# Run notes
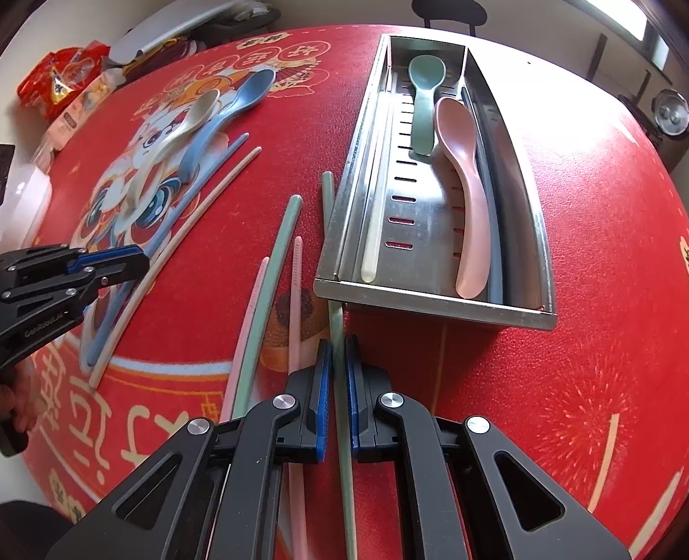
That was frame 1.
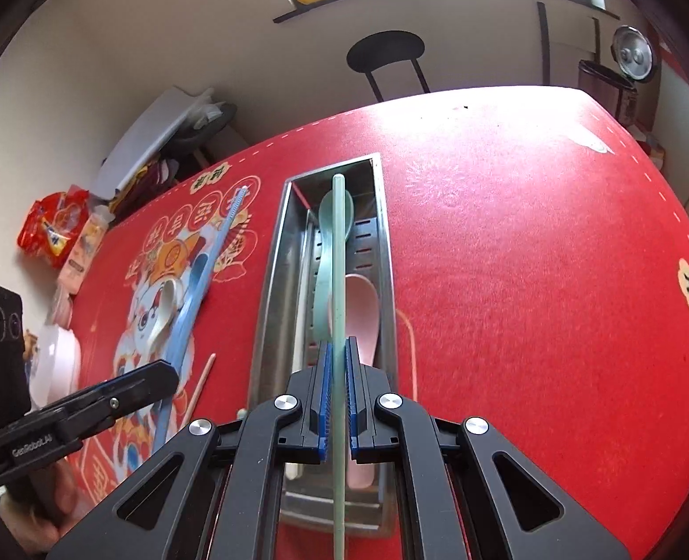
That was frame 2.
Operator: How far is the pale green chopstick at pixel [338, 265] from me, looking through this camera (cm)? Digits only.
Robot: 12.9
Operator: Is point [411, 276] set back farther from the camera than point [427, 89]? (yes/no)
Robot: no
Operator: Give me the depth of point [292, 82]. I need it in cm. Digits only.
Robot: 86.9
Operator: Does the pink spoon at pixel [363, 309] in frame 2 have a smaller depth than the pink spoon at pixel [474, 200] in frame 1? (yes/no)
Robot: no
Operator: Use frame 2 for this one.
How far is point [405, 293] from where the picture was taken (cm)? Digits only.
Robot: 20.2
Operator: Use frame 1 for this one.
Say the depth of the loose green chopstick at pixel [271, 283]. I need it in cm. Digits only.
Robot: 13.9
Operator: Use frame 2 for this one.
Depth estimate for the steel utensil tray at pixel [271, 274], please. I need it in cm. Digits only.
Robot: 20.2
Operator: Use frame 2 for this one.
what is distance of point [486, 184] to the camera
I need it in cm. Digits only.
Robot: 22.3
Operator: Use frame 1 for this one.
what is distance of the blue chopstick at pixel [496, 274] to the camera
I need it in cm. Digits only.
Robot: 12.7
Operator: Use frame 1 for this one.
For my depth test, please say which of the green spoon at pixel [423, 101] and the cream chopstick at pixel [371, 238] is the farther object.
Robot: green spoon
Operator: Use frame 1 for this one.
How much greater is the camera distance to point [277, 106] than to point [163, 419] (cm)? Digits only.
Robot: 9.3
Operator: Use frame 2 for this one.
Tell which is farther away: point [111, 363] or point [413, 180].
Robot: point [111, 363]
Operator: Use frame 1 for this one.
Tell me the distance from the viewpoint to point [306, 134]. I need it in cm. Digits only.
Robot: 18.9
